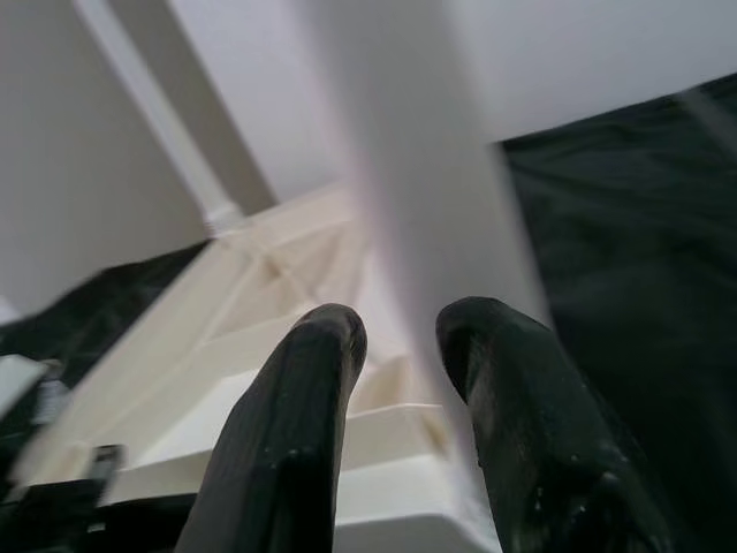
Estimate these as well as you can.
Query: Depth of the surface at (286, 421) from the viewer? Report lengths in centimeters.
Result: Approx. 6.0cm
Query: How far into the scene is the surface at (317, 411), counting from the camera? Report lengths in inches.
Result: Approx. 2.5in
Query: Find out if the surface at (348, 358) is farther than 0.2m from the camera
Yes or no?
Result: No
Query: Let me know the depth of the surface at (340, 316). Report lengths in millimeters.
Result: Approx. 89mm
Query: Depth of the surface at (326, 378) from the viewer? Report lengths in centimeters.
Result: Approx. 6.8cm
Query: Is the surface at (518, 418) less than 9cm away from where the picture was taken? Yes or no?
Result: Yes
